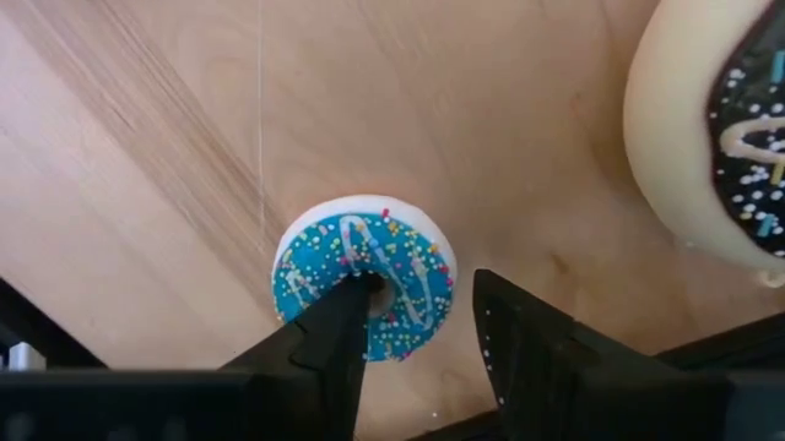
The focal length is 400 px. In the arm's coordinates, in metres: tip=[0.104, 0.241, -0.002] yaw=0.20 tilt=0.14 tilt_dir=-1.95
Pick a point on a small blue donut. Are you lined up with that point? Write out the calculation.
Small blue donut: pixel (412, 267)
Where the gripper would land: (428, 287)
Error right in the image ≈ -0.004 m
Error up in the image ≈ 0.013 m
Image right, in the arm's axes = (cos(yaw), sin(yaw)) = (cos(0.20), sin(0.20)) = (0.980, 0.199)
Image up, in the arm's axes = (-sin(yaw), cos(yaw)) = (-0.199, 0.980)
Move = error right · image right + error up · image up = -0.004 · (0.980, 0.199) + 0.013 · (-0.199, 0.980) = (-0.007, 0.012) m
Goal = tip + move = (0.104, 0.241) + (-0.007, 0.012) = (0.097, 0.253) m
Length of the move = √((-0.007)² + 0.012²) = 0.014 m
Lined up (within 0.02 m)? 0.014 < 0.02, so yes
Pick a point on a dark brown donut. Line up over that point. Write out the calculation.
Dark brown donut: pixel (718, 128)
Where the gripper would land: (428, 287)
Error right in the image ≈ 0.049 m
Error up in the image ≈ 0.048 m
Image right, in the arm's axes = (cos(yaw), sin(yaw)) = (cos(0.20), sin(0.20)) = (0.980, 0.199)
Image up, in the arm's axes = (-sin(yaw), cos(yaw)) = (-0.199, 0.980)
Move = error right · image right + error up · image up = 0.049 · (0.980, 0.199) + 0.048 · (-0.199, 0.980) = (0.038, 0.057) m
Goal = tip + move = (0.104, 0.241) + (0.038, 0.057) = (0.142, 0.298) m
Length of the move = √(0.038² + 0.057²) = 0.069 m
Lined up to begin with (within 0.02 m)? 0.069 ≥ 0.02, so no
